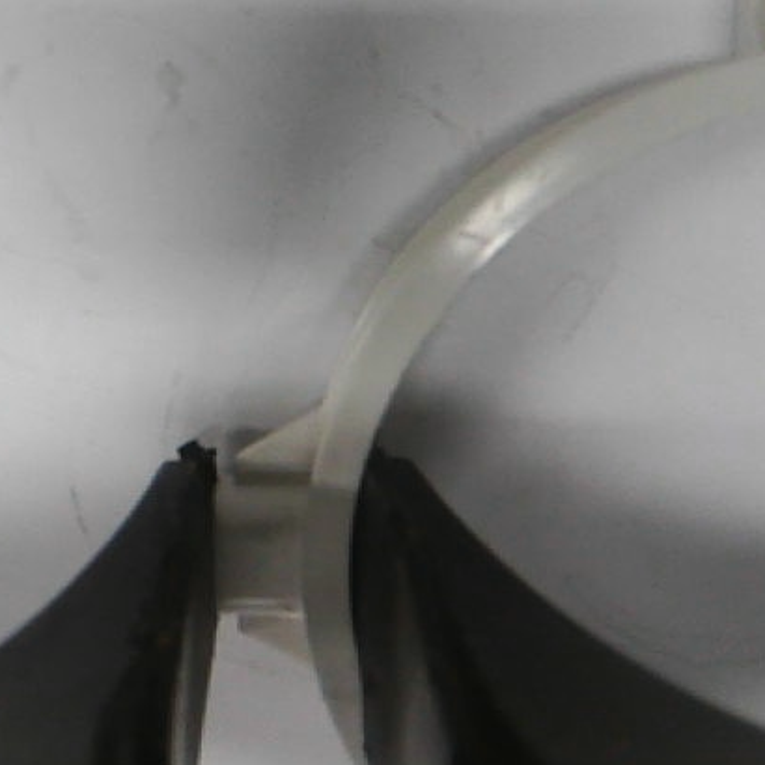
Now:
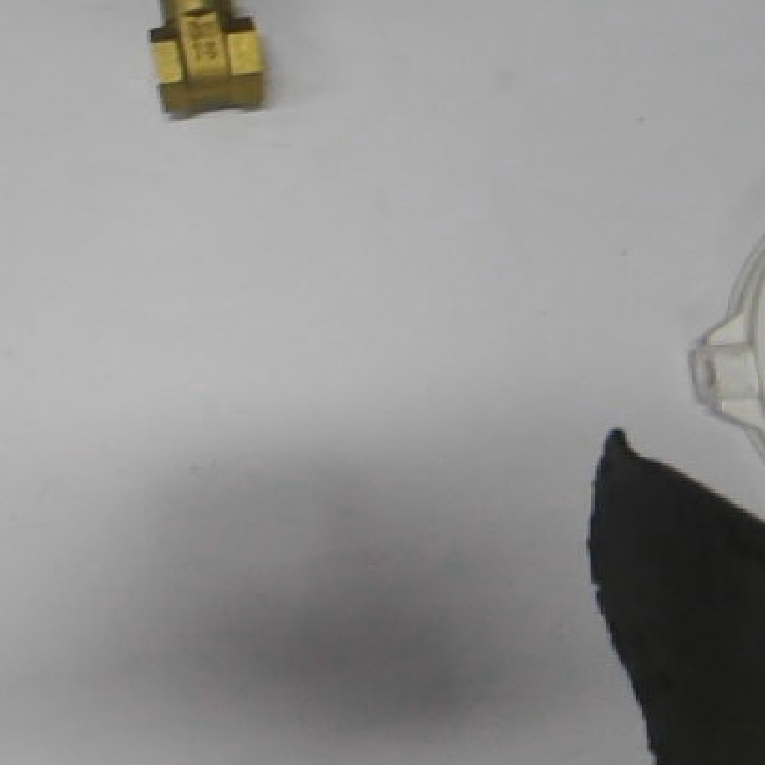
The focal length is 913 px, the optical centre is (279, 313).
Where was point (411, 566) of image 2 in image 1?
out of view
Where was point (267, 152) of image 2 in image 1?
out of view
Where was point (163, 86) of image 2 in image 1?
out of view
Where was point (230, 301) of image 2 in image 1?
out of view
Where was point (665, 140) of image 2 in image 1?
out of view
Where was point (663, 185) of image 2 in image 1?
out of view
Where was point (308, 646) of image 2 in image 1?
out of view
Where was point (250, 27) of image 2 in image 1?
out of view
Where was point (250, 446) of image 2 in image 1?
out of view
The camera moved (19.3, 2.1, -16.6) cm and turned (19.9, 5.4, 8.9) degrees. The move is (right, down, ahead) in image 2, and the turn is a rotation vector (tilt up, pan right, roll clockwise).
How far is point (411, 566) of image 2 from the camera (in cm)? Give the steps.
Match in image 1: out of view, so can't triangulate
Depth ≈ 27.9 cm
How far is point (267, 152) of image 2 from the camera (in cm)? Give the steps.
Match in image 1: out of view, so can't triangulate
Depth ≈ 30.3 cm
